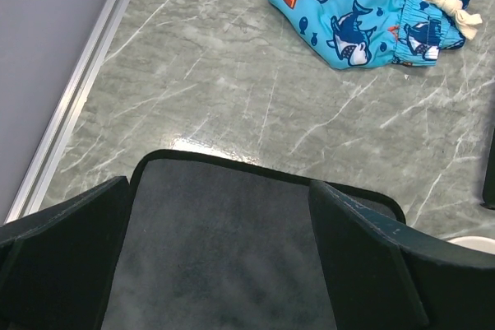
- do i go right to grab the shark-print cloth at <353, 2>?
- yes
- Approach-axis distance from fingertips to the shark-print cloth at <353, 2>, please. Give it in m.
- 0.253 metres
